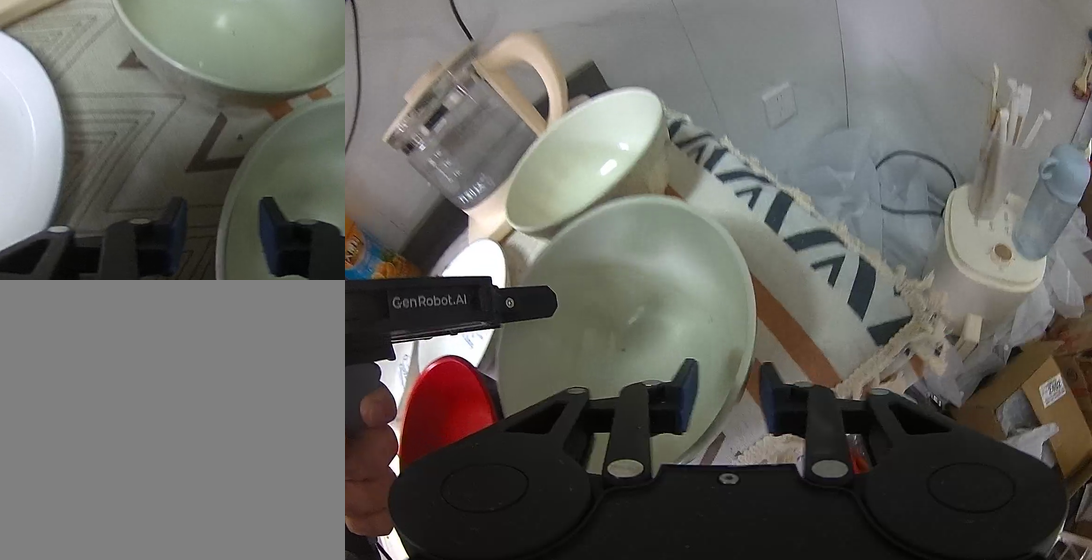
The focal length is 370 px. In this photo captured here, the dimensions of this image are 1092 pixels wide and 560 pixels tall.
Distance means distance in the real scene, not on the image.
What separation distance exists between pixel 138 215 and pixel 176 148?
0.151 feet

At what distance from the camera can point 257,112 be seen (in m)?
0.233

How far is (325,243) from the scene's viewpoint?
8.7 centimetres

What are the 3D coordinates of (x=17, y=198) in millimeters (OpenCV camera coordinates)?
(-92, 35, 201)

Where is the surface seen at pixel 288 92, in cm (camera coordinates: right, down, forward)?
(5.2, -2.1, 16.0)

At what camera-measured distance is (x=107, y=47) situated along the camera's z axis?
24.2 cm

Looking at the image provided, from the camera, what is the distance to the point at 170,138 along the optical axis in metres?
0.223

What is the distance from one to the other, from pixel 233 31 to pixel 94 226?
0.539 ft

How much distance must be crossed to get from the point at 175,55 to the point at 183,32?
0.022m

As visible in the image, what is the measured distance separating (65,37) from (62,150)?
9.6 centimetres

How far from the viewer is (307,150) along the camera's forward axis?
189 mm

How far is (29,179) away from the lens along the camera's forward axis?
204 mm

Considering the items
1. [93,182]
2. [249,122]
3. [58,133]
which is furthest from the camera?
[249,122]

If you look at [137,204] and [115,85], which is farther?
[115,85]

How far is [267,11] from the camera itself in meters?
0.253

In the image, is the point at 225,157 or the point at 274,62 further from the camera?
the point at 274,62

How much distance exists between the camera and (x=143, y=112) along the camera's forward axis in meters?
0.228

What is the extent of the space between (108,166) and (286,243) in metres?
0.132

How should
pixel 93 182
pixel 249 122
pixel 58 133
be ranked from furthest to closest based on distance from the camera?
pixel 249 122 > pixel 93 182 > pixel 58 133

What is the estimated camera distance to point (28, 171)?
0.677ft

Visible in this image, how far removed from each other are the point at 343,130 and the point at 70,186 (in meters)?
0.157

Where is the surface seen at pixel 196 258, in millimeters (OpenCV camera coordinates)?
(12, 67, 199)

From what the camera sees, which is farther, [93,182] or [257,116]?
[257,116]
